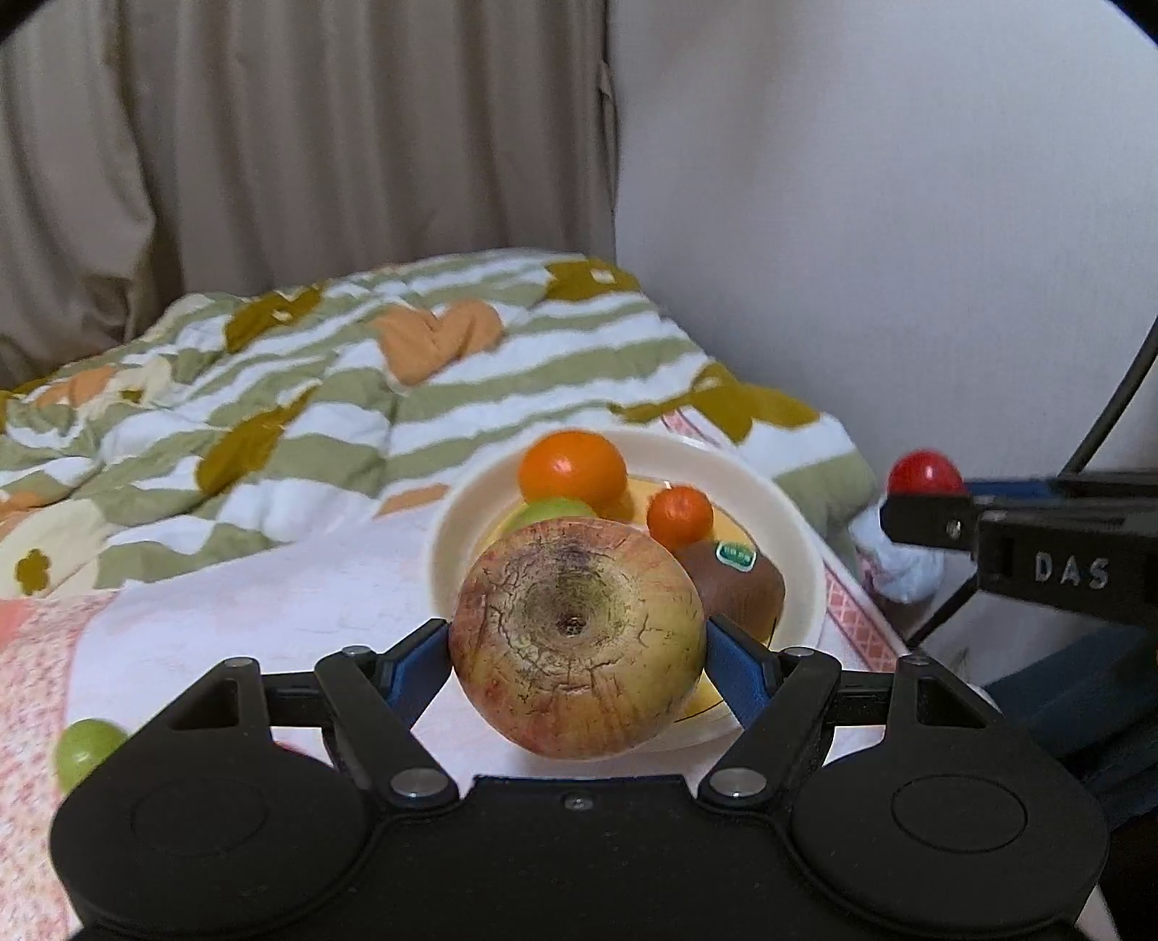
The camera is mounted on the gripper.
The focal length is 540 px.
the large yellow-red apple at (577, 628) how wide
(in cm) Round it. About 7 centimetres.
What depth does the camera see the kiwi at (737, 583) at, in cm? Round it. About 23 centimetres.
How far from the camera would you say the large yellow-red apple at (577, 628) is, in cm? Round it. About 13 centimetres.
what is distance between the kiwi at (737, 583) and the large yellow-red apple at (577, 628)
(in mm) About 129 millimetres.
